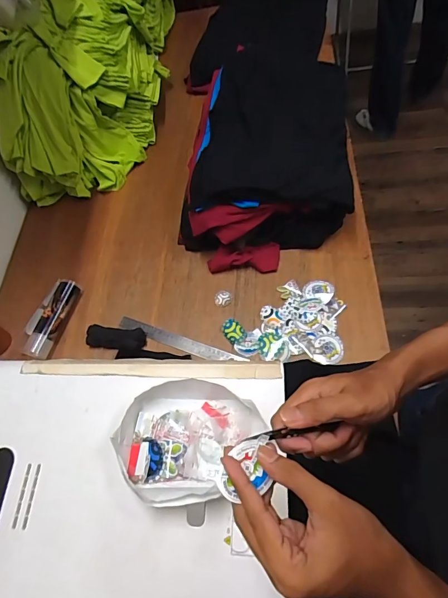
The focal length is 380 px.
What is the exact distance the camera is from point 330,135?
95.3 centimetres

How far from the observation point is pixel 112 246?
966 millimetres

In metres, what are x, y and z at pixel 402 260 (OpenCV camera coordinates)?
(0.795, -0.173, 1.681)

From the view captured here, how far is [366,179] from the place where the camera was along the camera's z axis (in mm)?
1904

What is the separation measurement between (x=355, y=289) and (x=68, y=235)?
2.435 ft

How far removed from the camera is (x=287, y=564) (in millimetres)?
264

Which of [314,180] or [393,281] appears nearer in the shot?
[314,180]

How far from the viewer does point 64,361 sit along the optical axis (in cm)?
64.1

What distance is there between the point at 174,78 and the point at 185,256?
671 millimetres

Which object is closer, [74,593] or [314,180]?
[74,593]

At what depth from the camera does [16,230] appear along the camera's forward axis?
1.022 metres

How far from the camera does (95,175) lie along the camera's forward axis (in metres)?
1.027

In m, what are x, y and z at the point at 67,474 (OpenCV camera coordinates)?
(-0.226, 0.253, 0.542)

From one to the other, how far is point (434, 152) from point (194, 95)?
1.415m

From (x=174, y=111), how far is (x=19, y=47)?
1.446ft

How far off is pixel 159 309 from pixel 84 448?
1.181ft

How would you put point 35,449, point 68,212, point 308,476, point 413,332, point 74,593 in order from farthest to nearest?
point 413,332
point 68,212
point 35,449
point 74,593
point 308,476

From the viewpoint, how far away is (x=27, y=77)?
864mm

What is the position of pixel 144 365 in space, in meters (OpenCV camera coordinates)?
(-0.128, 0.108, 0.609)

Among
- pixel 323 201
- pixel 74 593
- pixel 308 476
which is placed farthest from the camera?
pixel 323 201

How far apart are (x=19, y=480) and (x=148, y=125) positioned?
0.915 meters

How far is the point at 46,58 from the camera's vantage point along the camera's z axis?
85.3cm

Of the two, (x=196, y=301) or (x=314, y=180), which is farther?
(x=196, y=301)
